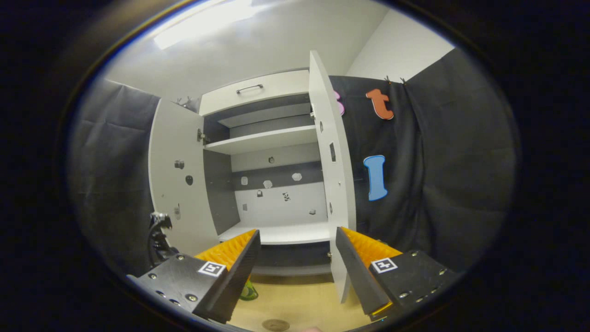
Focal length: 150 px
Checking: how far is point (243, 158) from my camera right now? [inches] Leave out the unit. 31.5
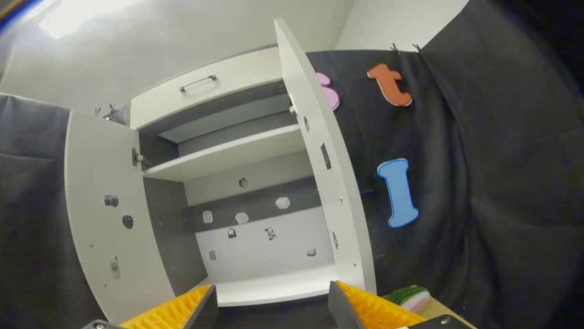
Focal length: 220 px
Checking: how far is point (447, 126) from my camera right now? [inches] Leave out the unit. 34.4
